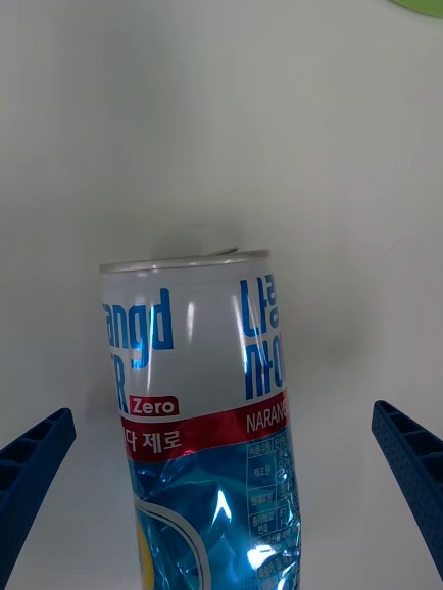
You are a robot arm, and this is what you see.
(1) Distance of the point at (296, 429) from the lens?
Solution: It's 164 millimeters away.
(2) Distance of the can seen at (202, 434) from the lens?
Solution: It's 106 millimeters away.
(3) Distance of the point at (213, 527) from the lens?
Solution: It's 109 millimeters away.
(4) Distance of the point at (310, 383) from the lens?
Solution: It's 164 millimeters away.
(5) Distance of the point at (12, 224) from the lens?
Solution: It's 136 millimeters away.
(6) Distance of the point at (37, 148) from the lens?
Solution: It's 137 millimeters away.
